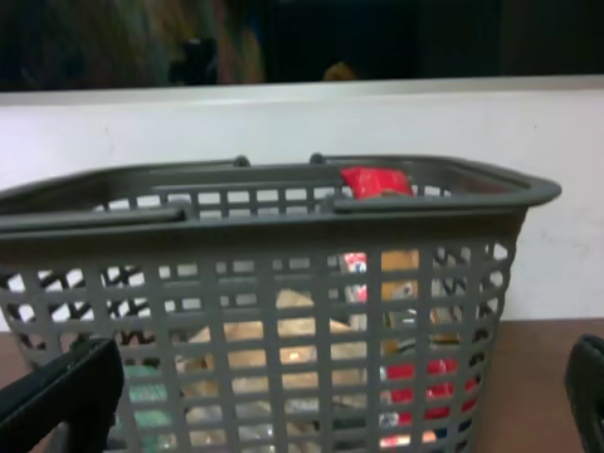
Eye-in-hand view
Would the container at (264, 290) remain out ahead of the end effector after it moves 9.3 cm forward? Yes
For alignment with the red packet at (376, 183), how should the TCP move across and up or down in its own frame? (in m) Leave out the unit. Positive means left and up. (-0.032, -0.083)
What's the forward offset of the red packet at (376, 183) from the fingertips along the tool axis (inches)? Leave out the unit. 15.1
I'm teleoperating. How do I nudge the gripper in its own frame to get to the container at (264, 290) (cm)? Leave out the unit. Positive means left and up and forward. (5.4, -7.7, 15.1)
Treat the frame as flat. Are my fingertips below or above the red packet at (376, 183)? Below
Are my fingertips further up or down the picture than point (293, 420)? Up
